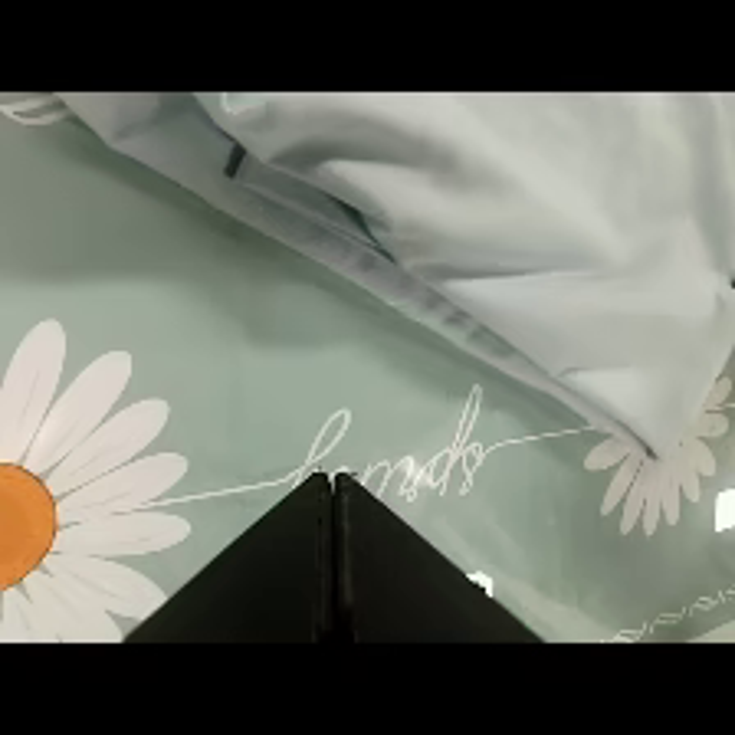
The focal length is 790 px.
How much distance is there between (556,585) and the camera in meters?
0.362

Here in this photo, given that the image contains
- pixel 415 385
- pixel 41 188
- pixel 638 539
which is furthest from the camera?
pixel 638 539

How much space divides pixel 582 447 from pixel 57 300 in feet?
0.792

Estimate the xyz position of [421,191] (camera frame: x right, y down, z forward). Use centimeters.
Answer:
(2.9, -6.8, 28.6)

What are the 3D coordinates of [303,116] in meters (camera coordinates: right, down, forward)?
(-0.013, -0.085, 0.255)

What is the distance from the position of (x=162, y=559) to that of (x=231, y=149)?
0.129m

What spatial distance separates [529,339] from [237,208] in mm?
143

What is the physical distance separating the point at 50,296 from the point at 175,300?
3.7 centimetres

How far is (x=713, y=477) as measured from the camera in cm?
43.1

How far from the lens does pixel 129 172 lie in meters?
0.226

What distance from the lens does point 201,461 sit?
25.1cm

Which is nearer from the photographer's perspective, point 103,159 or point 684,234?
point 103,159

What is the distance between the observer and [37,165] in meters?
0.212

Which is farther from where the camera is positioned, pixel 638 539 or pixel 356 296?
pixel 638 539

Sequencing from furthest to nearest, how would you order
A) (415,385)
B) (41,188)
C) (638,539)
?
(638,539), (415,385), (41,188)

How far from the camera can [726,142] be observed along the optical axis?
386mm

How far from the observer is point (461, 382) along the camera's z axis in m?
0.310

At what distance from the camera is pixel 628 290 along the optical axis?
0.363 m

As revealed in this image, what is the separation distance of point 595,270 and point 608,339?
1.32 inches

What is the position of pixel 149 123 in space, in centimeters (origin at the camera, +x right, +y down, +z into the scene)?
(-5.6, -7.4, 22.7)

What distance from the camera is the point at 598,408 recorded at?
36.3 cm

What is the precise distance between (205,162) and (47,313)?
0.214 feet
